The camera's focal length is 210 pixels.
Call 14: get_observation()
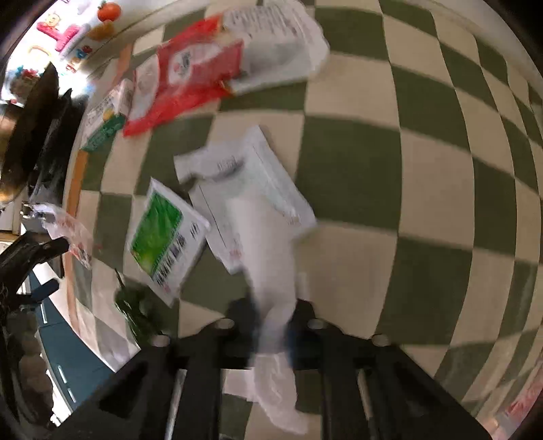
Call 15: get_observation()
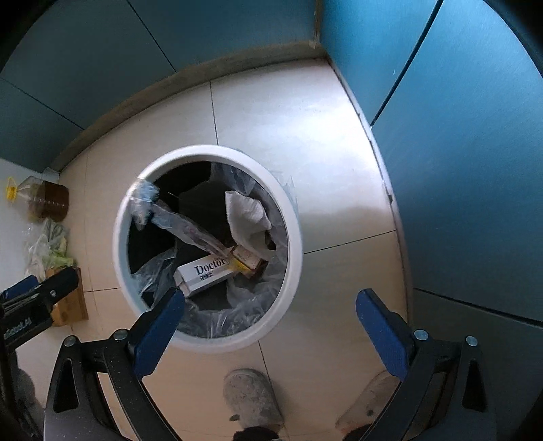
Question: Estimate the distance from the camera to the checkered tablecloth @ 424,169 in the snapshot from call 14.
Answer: 11.4 cm

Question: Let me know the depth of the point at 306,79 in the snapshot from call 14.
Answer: 13.6 cm

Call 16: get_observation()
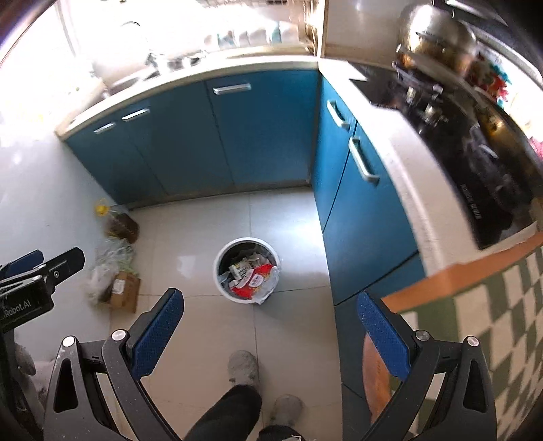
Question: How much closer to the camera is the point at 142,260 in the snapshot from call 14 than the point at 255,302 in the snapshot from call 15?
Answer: 8.0 cm

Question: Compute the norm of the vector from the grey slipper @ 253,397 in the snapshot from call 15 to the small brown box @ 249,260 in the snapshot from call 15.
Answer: 34.6 cm

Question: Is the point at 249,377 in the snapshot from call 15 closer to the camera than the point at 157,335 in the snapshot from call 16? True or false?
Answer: False

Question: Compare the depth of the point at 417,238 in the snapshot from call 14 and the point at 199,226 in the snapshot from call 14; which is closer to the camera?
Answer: The point at 417,238 in the snapshot from call 14

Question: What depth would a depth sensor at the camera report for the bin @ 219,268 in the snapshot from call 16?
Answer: 74.6 cm

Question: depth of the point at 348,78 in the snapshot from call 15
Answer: 39.0 cm

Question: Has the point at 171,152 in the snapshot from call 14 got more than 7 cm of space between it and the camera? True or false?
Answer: True

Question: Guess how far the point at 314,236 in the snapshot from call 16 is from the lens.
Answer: 101.2 cm

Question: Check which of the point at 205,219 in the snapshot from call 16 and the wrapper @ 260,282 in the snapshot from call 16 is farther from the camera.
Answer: The point at 205,219 in the snapshot from call 16

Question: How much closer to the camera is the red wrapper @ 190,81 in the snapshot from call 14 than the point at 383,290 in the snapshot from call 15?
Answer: 23.7 cm

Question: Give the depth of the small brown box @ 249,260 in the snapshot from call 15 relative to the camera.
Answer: 33.6 cm

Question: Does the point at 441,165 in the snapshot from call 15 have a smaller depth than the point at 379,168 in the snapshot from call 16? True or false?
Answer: True

